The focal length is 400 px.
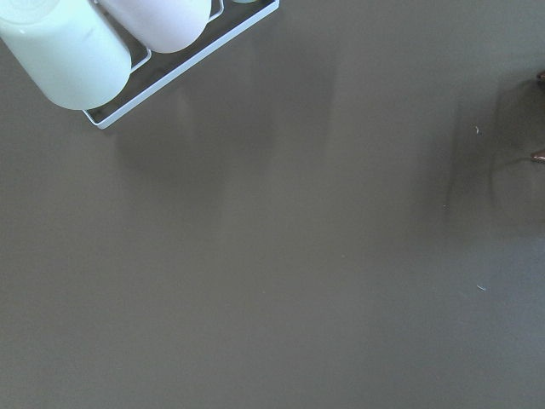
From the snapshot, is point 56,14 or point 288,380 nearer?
point 56,14

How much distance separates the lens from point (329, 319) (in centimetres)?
39.0

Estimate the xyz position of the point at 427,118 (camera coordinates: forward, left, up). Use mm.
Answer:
(418, -162, 93)

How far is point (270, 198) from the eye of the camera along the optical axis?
0.399 m

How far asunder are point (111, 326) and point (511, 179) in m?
0.431

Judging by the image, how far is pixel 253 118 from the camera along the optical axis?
1.335 feet

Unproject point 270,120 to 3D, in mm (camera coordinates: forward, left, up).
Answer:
(408, 3, 89)

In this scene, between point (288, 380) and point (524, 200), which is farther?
point (524, 200)

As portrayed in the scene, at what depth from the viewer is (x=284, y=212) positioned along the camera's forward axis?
39.9 centimetres

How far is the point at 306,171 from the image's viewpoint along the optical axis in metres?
0.404

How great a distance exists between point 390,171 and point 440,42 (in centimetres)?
15.5

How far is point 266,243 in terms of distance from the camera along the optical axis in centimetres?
39.4

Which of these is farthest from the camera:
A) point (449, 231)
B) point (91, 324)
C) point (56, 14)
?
point (449, 231)

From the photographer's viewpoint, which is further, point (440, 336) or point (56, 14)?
point (440, 336)

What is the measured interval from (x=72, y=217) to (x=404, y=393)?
36.6 cm

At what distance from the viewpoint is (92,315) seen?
377 mm

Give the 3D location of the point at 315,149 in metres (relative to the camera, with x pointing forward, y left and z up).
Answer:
(0.407, -0.044, 0.059)

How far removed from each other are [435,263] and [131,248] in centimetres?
30.4

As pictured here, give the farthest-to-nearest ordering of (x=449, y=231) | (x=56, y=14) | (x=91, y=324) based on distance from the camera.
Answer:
(x=449, y=231)
(x=91, y=324)
(x=56, y=14)

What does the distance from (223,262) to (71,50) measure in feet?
0.725

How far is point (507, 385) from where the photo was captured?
0.392m

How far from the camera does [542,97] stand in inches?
16.83

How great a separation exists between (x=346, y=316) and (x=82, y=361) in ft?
0.838
